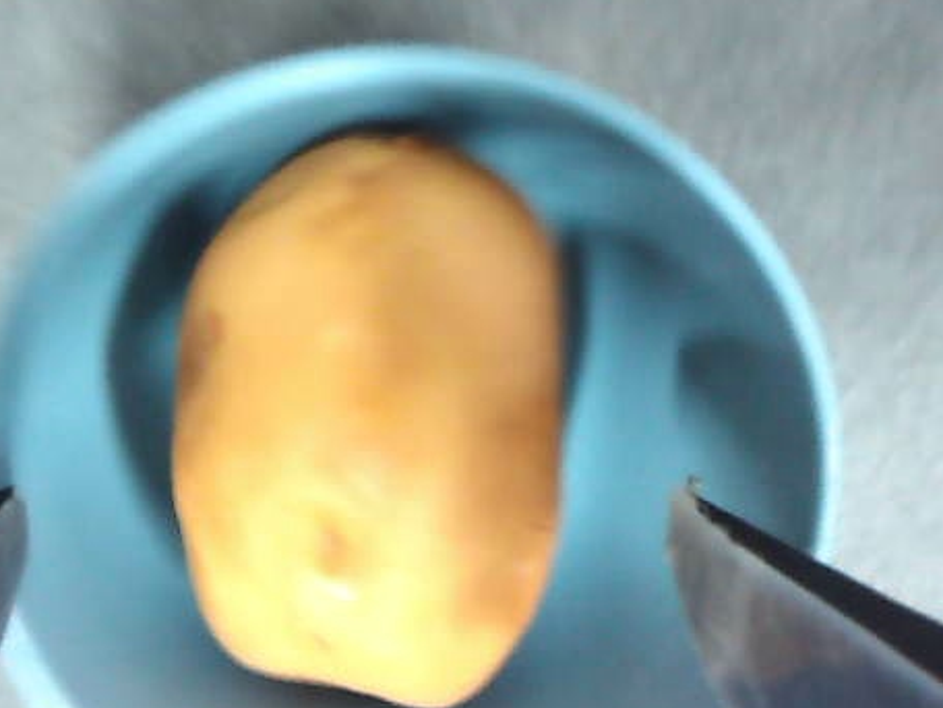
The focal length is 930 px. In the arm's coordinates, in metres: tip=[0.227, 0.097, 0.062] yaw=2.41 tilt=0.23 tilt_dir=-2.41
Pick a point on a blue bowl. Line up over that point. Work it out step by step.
Blue bowl: at (720, 377)
Going straight down, the gripper lands at: (362, 506)
Error right in the picture ≈ 0.058 m
Error up in the picture ≈ 0.016 m
Picture right, in the arm's axes = (cos(yaw), sin(yaw)) = (cos(2.41), sin(2.41)) = (-0.744, 0.668)
Picture up, in the arm's axes = (-sin(yaw), cos(yaw)) = (-0.668, -0.744)
Move = error right * picture right + error up * picture up = 0.058 * (-0.744, 0.668) + 0.016 * (-0.668, -0.744) = (-0.054, 0.027) m
Goal = tip + move = (0.227, 0.097) + (-0.054, 0.027) = (0.173, 0.124) m
Distance to move = sqrt((-0.054)^2 + 0.027^2) = 0.060 m
Lined up already (within 0.02 m)? 0.060 >= 0.02, so no
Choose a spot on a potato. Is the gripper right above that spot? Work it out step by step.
Potato: at (369, 408)
Going straight down, the gripper lands at: (362, 506)
Error right in the picture ≈ 0.001 m
Error up in the picture ≈ 0.013 m
Picture right, in the arm's axes = (cos(yaw), sin(yaw)) = (cos(2.41), sin(2.41)) = (-0.744, 0.668)
Picture up, in the arm's axes = (-sin(yaw), cos(yaw)) = (-0.668, -0.744)
Move = error right * picture right + error up * picture up = 0.001 * (-0.744, 0.668) + 0.013 * (-0.668, -0.744) = (-0.009, -0.009) m
Goal = tip + move = (0.227, 0.097) + (-0.009, -0.009) = (0.218, 0.088) m
Distance to move = sqrt((-0.009)^2 + (-0.009)^2) = 0.013 m
Lined up (within 0.02 m)? 0.013 < 0.02, so yes
